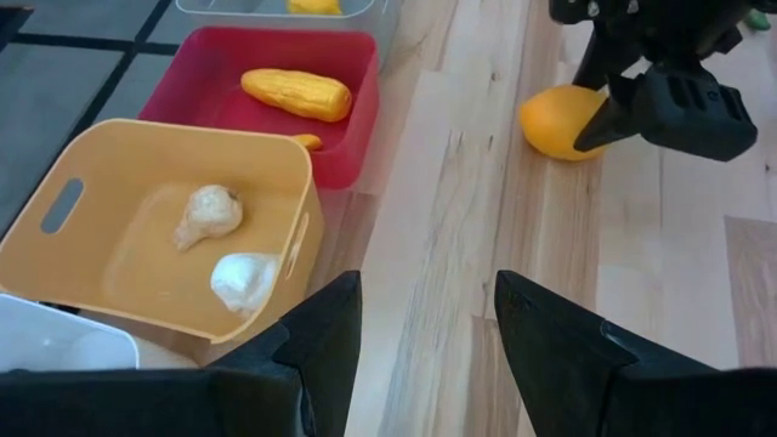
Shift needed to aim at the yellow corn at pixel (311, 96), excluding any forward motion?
3.3 inches to the left, then 1.6 inches up.
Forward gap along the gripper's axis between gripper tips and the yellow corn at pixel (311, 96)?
10.7 inches.
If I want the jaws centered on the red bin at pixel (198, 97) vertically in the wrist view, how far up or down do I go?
1.6 inches up.
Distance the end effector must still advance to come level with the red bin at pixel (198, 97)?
12.1 inches.
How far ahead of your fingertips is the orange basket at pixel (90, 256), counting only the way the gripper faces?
7.6 inches.
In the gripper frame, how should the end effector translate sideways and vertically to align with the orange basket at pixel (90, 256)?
10.2 inches to the left, then 3.1 inches down.
